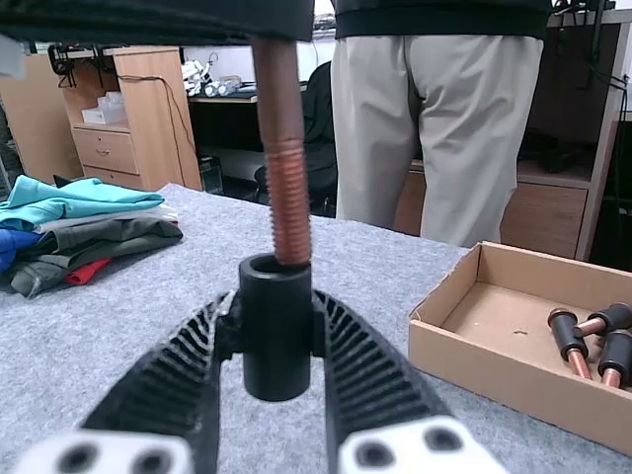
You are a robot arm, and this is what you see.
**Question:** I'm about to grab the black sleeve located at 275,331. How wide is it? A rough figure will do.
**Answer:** 2cm wide.

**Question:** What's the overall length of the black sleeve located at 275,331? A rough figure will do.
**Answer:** around 4cm

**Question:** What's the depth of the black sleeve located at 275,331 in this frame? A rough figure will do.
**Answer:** The camera is 11cm from the black sleeve located at 275,331.

